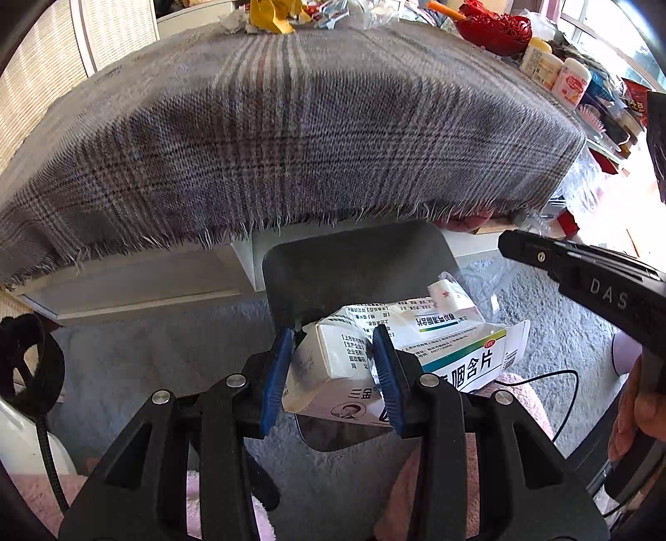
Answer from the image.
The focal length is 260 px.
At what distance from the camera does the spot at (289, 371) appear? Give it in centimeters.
11.2 cm
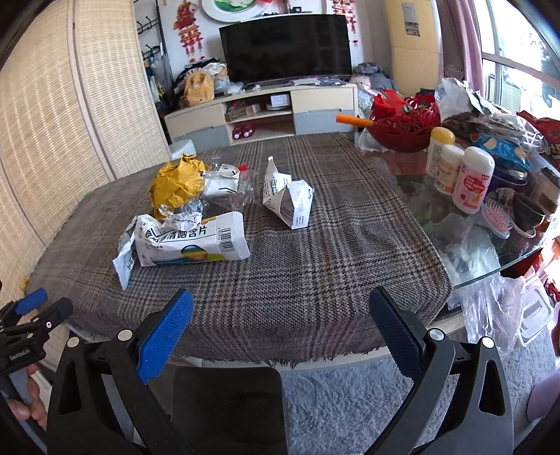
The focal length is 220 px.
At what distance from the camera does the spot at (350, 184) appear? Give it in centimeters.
35.5 cm
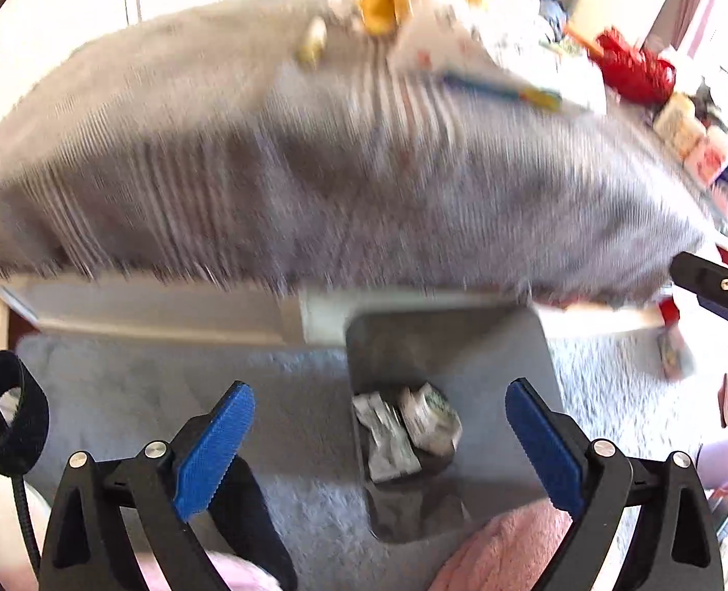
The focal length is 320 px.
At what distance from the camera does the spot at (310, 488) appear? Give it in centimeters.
38.5 cm
